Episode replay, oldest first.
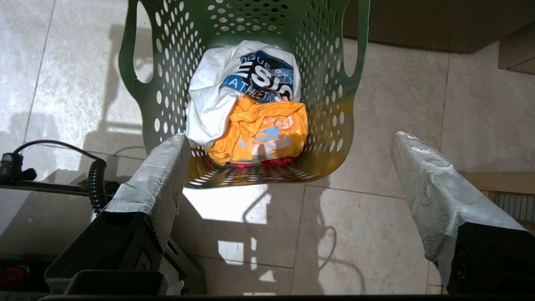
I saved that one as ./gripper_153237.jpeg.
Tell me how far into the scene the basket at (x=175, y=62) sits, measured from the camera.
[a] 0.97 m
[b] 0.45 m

[b] 0.45 m

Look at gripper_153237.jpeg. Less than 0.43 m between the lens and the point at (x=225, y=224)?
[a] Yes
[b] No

[b] No

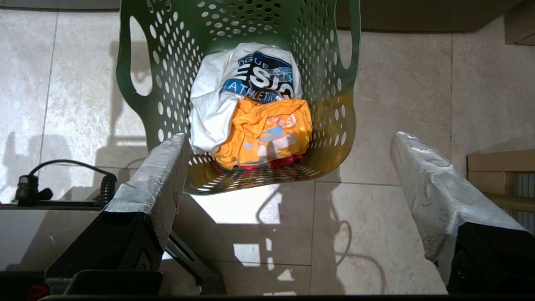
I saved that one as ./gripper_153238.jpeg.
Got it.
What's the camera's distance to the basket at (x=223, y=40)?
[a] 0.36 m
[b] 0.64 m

[b] 0.64 m

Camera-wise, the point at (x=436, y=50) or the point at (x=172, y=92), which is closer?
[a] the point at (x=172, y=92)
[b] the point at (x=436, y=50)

[a] the point at (x=172, y=92)

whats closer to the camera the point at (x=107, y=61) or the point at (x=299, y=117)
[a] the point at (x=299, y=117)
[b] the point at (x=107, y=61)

[a] the point at (x=299, y=117)

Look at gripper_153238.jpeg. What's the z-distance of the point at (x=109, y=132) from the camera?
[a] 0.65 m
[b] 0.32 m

[a] 0.65 m

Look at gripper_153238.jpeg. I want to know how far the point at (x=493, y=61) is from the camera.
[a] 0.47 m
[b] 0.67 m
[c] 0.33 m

[b] 0.67 m

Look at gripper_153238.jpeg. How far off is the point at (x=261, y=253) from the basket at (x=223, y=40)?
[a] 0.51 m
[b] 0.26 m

[a] 0.51 m

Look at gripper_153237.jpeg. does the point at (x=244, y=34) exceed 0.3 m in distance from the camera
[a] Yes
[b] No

[a] Yes

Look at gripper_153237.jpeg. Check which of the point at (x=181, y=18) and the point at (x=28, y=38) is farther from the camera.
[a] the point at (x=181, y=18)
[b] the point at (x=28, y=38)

[b] the point at (x=28, y=38)

